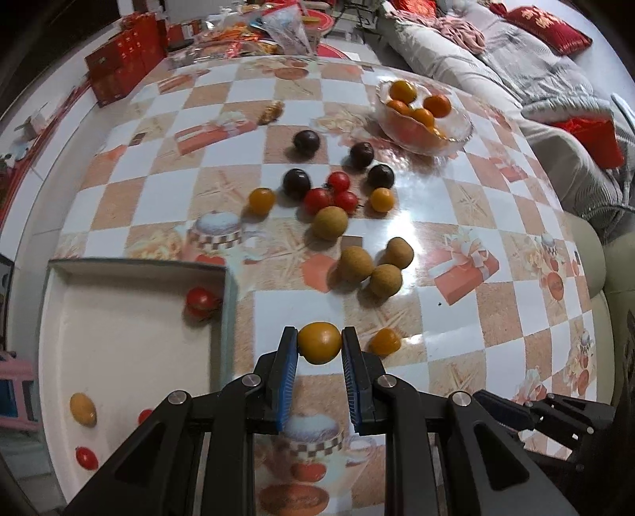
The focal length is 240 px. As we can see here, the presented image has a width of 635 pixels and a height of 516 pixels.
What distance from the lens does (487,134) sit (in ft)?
1.01

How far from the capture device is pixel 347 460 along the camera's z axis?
0.14 meters

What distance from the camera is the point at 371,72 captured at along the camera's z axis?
0.31 metres

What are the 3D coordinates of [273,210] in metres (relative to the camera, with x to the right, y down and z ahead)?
(-0.040, -0.052, 0.206)

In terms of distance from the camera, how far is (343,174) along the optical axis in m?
0.21

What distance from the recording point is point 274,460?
0.452 feet

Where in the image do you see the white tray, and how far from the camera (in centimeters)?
(131, 337), 15.0 centimeters

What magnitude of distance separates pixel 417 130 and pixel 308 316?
0.21 meters

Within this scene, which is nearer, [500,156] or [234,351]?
[234,351]

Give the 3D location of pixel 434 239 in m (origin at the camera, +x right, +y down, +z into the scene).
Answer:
(0.109, -0.030, 0.215)

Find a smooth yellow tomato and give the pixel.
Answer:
(320, 343)

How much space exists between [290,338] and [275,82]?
353mm

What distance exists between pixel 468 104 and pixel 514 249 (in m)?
0.32

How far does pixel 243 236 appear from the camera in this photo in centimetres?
19.5

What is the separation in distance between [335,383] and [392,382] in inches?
3.86

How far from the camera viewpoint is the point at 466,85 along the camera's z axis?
71.6 cm

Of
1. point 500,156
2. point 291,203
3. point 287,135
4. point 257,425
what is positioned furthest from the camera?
point 500,156

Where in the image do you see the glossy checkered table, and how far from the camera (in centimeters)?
[457,238], 21.9 centimeters

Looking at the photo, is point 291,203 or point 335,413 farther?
point 291,203

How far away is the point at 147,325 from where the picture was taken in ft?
0.51
